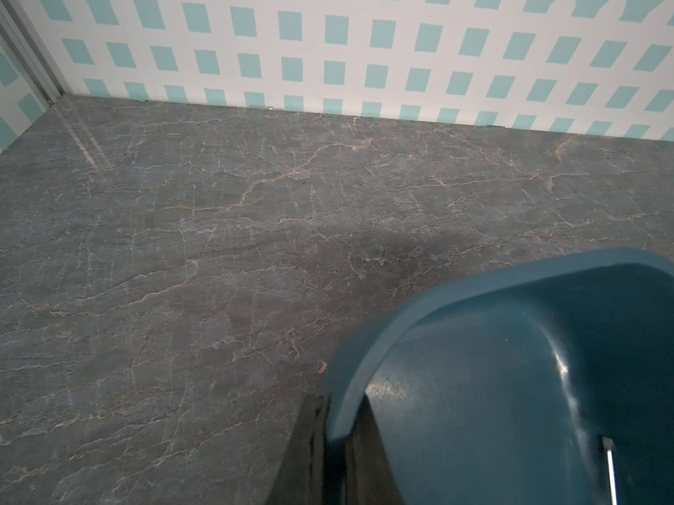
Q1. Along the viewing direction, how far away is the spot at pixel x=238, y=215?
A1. About 30.4 cm.

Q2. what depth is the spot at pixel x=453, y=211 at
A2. About 33.1 cm.

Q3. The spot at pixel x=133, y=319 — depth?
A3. About 23.5 cm.

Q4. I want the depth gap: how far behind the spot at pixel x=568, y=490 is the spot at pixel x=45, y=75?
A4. About 24.6 cm.

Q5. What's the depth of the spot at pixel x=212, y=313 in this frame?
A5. About 24.4 cm.

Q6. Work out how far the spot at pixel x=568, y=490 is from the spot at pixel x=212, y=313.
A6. About 24.2 cm.

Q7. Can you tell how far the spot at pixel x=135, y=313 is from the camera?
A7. About 23.8 cm.

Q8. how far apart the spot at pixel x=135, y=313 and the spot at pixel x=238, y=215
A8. About 12.1 cm.

